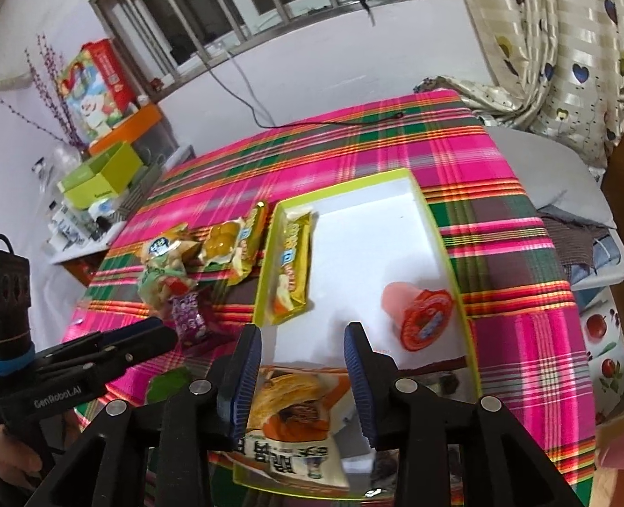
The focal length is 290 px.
nearer to lens (pixel (211,257) / pixel (373,36)):
pixel (211,257)
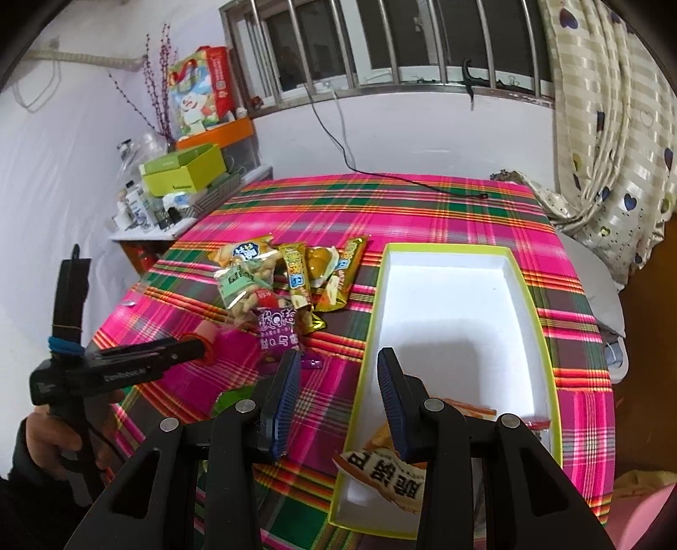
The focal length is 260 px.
nearer to lens (pixel (160,268) / pixel (410,74)):
pixel (160,268)
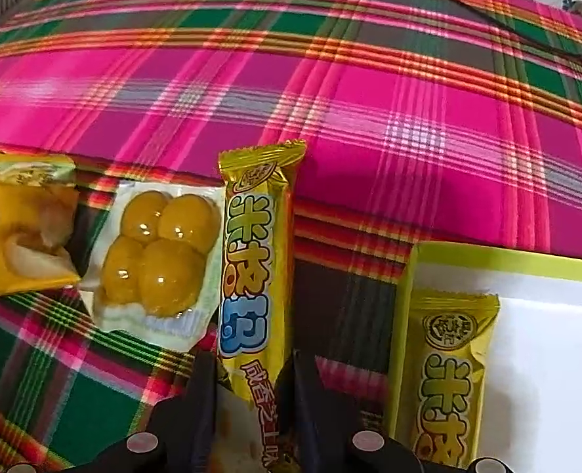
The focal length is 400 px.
nearer to lens (pixel (422,75) / pixel (65,54)):
pixel (422,75)
